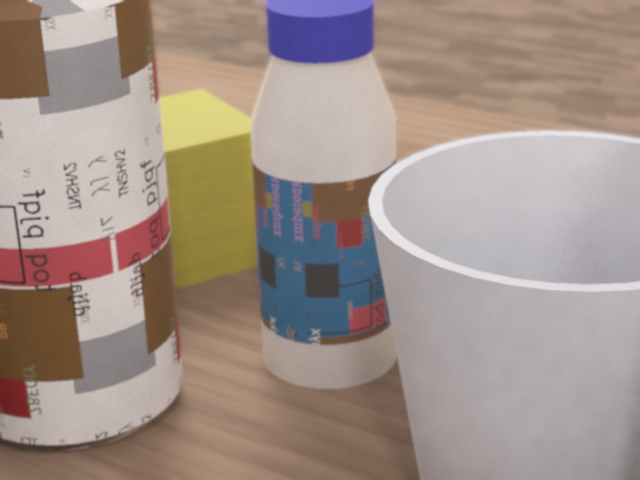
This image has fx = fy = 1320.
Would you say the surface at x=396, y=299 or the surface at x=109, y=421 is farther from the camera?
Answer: The surface at x=109, y=421.
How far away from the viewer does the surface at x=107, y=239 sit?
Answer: 0.34m.
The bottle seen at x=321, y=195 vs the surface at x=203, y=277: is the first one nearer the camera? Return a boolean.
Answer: True
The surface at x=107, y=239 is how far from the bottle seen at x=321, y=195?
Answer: 0.06m.
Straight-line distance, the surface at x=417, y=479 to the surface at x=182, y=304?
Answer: 0.13m.
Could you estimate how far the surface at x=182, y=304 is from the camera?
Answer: 0.45m.
